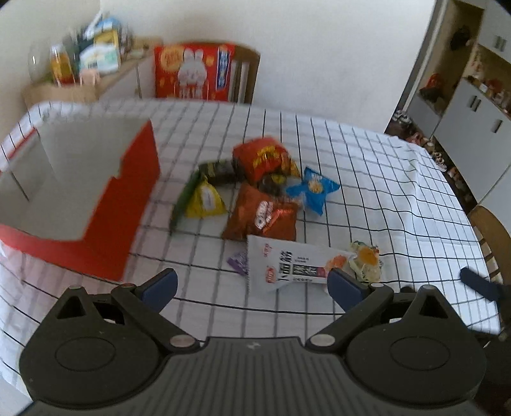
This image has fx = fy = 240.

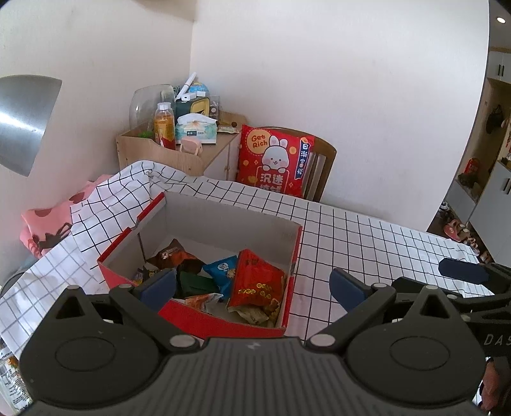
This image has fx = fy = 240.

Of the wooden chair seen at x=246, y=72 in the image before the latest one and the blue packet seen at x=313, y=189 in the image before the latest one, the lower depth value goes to the blue packet.
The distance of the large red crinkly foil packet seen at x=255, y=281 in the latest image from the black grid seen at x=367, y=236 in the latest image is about 14.9in.
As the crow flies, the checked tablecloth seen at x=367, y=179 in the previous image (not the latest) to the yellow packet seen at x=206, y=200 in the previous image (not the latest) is 12.6in.
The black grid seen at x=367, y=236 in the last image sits 22.9in from the camera.
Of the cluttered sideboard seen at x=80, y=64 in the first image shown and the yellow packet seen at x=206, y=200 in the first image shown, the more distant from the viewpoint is the cluttered sideboard.
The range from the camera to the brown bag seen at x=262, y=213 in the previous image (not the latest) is 12.0in.
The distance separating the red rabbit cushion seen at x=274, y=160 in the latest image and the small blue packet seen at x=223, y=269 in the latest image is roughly 31.2in.
